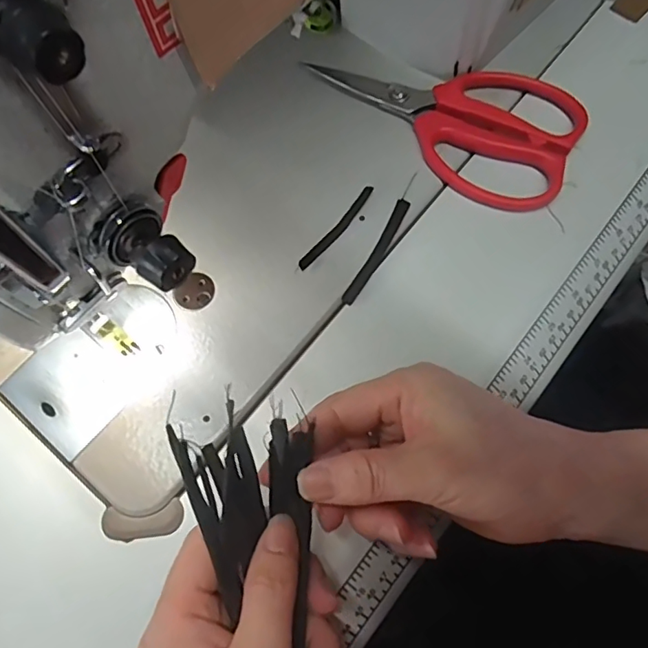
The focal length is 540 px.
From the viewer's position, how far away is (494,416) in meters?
0.22

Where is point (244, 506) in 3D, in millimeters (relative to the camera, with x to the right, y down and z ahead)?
(-33, 76, 222)

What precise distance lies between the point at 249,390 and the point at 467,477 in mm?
131

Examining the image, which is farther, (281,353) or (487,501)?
(281,353)

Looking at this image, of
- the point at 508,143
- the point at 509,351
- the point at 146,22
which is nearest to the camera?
the point at 146,22

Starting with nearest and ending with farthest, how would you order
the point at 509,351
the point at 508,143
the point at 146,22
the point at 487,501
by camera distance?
the point at 146,22 → the point at 487,501 → the point at 509,351 → the point at 508,143

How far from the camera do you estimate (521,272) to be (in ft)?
1.01

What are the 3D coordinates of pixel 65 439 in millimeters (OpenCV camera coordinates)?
(-139, 63, 289)

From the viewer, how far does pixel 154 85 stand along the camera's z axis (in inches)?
6.48

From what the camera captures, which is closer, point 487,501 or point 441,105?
point 487,501

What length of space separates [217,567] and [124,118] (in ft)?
0.54

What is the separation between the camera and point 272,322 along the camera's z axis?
1.006 feet

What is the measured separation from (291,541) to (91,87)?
6.97 inches

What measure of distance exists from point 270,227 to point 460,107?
0.14 meters

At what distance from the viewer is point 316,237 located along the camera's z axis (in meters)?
0.32

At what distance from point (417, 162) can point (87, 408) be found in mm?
243

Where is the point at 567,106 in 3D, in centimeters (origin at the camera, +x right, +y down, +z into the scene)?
(15.5, -13.9, 34.1)

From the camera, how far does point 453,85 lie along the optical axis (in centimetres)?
34.3

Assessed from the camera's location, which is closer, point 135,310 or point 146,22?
point 146,22

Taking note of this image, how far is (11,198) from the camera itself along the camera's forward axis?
0.15 m

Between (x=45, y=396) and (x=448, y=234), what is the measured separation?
0.814ft

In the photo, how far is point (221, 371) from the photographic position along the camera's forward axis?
0.979ft

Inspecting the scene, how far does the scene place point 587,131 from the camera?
335mm
